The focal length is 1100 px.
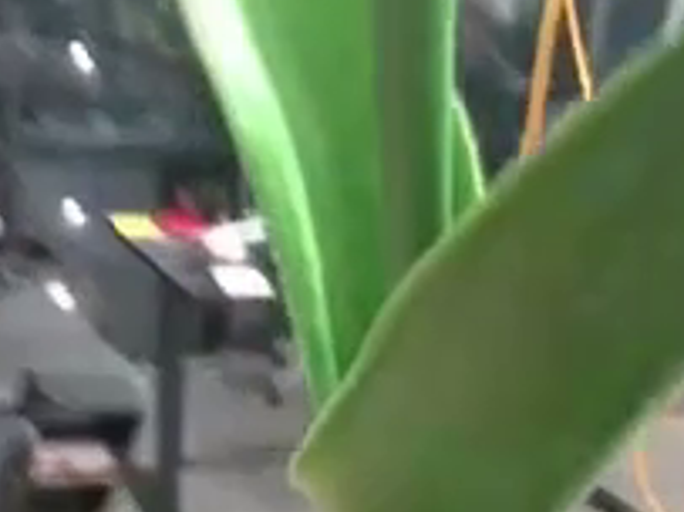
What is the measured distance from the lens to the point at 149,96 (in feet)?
13.083

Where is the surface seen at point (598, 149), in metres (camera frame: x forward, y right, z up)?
(0.077, 0.018, 0.007)

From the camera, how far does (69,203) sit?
3.867m

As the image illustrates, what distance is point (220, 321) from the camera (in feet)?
8.550

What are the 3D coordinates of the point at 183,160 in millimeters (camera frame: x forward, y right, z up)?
(4092, -586, 345)

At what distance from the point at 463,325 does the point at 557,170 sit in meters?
0.014

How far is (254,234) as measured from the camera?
2983mm

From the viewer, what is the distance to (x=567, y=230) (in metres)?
0.079

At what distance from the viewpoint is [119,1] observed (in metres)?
3.890

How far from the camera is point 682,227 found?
7.7cm

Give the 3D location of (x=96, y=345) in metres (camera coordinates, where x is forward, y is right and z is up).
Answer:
(1.438, -0.326, -0.120)

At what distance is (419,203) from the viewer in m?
0.095

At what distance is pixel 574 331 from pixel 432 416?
1.3 centimetres

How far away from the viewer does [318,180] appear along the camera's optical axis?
0.107 m
